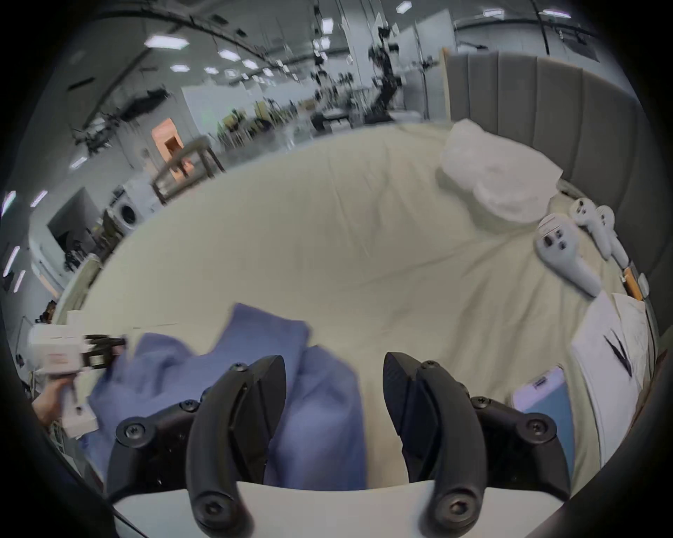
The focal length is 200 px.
### Relative to the camera, is point <356, 98> farther off than point <455, 142>?
Yes

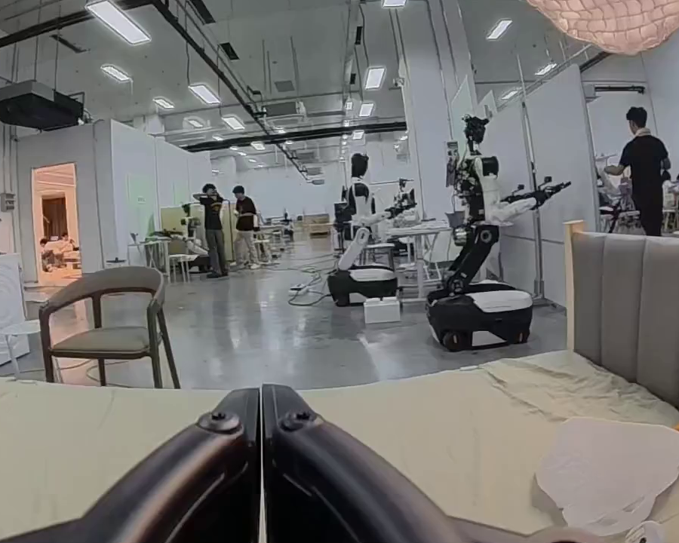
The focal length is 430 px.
### Relative to the camera, is point <174, 197> farther off than point <440, 36>?
Yes

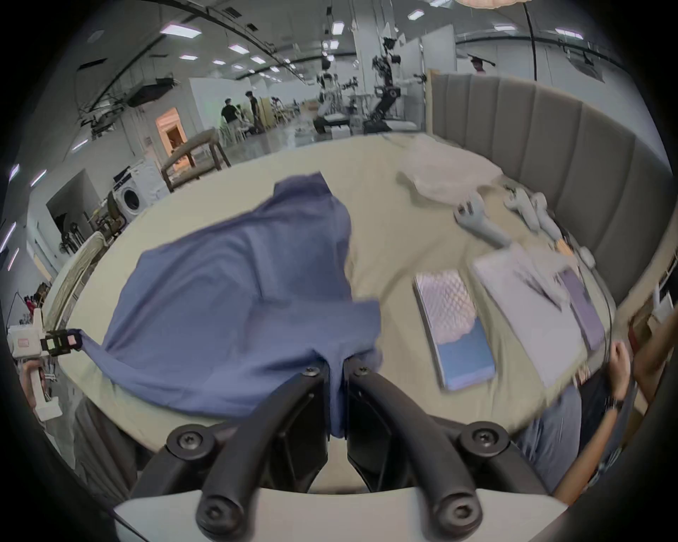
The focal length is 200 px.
### Relative to the camera, is point <274, 256> farther off than point <217, 143>?
No

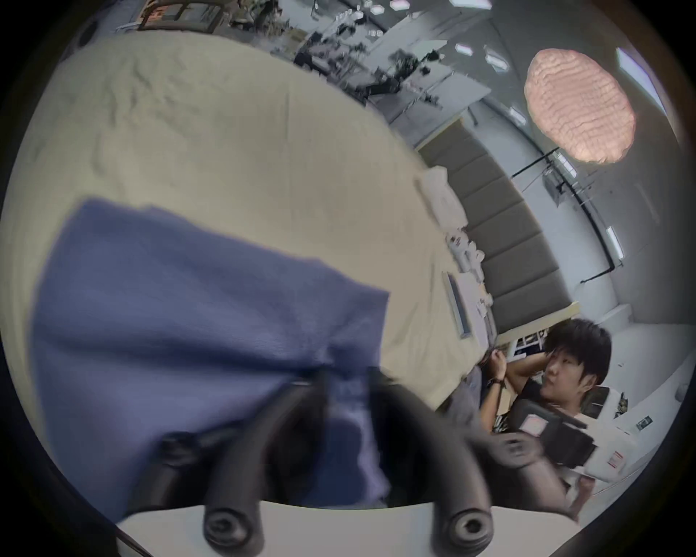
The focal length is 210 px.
### Relative to the camera, is point <491, 271> farther off than point <502, 353>?
Yes

